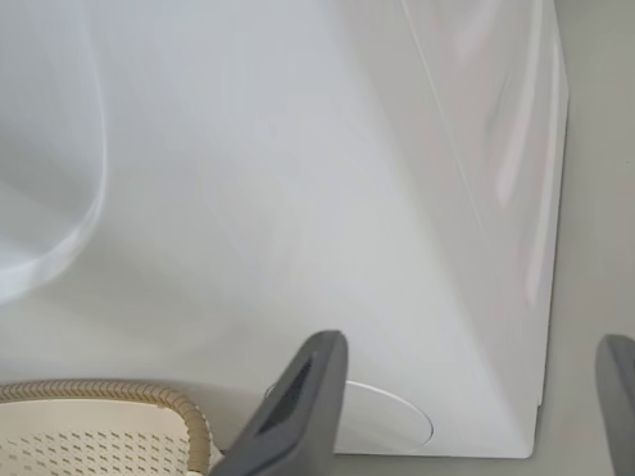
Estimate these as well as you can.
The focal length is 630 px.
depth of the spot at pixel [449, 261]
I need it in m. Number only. 0.266
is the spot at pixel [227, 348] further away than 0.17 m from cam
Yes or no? Yes
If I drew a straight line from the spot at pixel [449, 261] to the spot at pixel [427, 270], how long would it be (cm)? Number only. 1.0
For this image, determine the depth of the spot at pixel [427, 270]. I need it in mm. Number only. 268
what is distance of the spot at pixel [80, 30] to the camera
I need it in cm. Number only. 23.2
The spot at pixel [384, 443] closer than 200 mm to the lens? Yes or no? No
